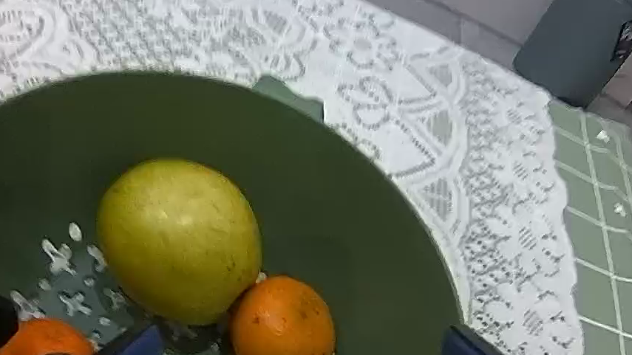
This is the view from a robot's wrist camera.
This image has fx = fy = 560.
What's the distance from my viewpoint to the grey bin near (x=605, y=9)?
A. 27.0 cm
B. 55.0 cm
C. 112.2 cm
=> C. 112.2 cm
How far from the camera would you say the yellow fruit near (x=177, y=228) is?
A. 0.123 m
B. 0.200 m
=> B. 0.200 m
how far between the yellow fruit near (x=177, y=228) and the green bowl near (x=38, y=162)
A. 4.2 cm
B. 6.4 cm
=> B. 6.4 cm
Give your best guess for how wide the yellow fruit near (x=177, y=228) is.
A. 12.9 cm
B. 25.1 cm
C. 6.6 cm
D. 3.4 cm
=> C. 6.6 cm
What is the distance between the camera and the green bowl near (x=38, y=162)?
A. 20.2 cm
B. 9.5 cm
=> A. 20.2 cm
